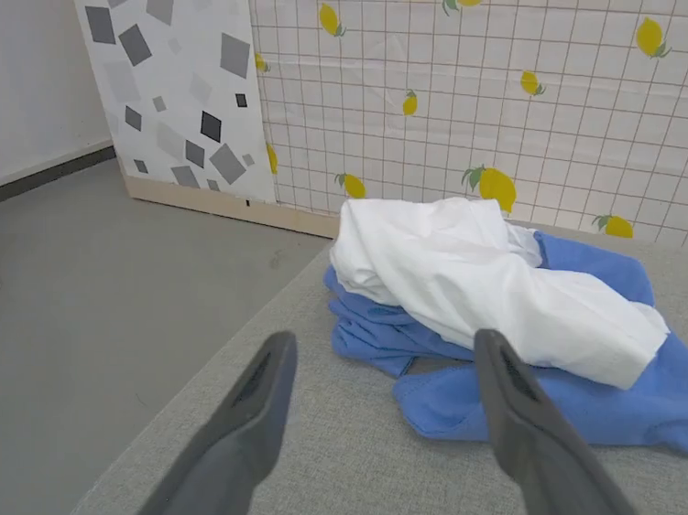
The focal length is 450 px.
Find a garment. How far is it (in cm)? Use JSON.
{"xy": [431, 257], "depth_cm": 25.2}
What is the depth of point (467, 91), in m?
0.882
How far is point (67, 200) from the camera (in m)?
1.509
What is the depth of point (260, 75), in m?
1.030
